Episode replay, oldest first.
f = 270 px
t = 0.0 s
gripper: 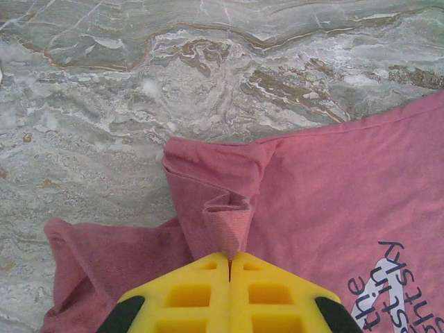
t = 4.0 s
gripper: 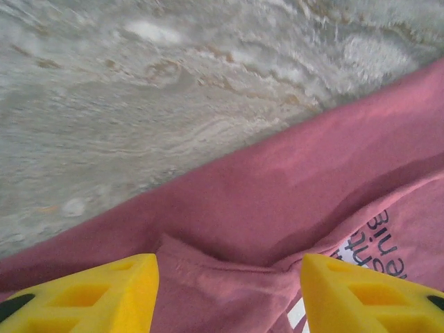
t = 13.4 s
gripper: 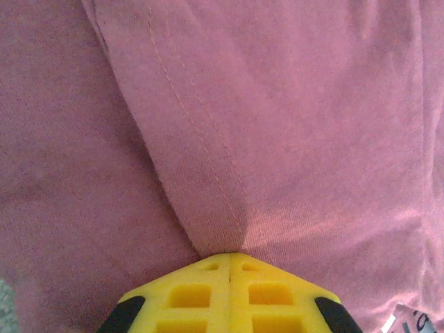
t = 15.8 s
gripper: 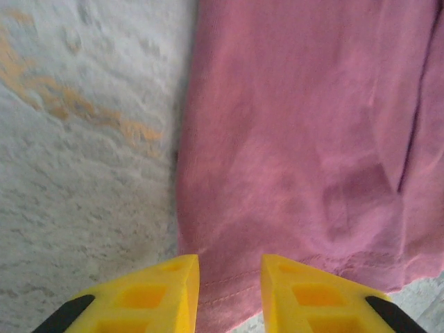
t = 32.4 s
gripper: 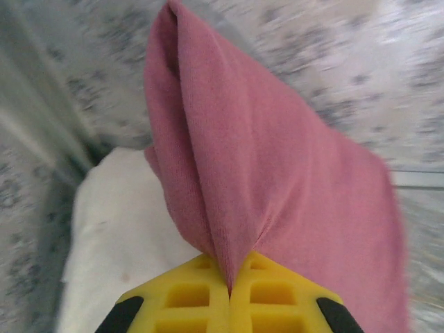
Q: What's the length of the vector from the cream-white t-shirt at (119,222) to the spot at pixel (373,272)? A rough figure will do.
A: My estimate is 22cm.
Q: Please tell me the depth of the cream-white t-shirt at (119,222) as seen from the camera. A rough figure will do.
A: 25cm from the camera.
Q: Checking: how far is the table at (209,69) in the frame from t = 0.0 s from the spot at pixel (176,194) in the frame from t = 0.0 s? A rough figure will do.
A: That's roughly 13cm.
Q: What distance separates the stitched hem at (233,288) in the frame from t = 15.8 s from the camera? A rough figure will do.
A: That's 12cm.
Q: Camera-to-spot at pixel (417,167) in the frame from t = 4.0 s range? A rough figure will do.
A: About 21cm from the camera.
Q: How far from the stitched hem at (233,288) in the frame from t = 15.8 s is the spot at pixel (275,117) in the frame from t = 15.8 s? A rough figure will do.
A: Approximately 8cm.
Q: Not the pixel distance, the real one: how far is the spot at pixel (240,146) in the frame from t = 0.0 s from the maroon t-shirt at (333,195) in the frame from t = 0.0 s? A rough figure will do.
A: 9cm
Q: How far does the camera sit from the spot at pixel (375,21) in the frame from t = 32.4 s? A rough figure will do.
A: Roughly 17cm.
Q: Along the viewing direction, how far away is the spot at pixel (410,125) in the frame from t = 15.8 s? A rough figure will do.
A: I'd estimate 17cm.
